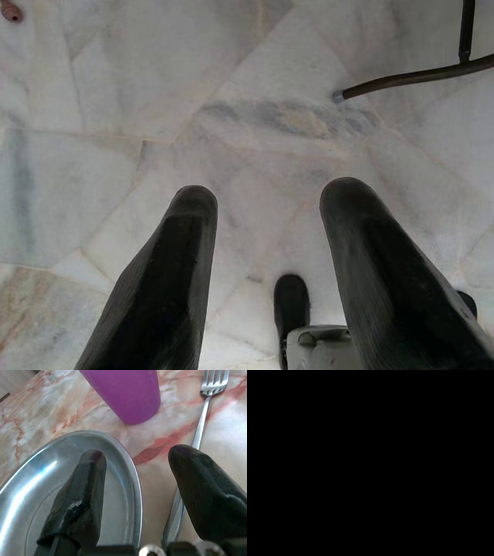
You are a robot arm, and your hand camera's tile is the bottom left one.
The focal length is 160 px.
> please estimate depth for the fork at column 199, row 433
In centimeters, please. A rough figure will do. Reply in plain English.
The fork at column 199, row 433 is at a depth of 14 cm.
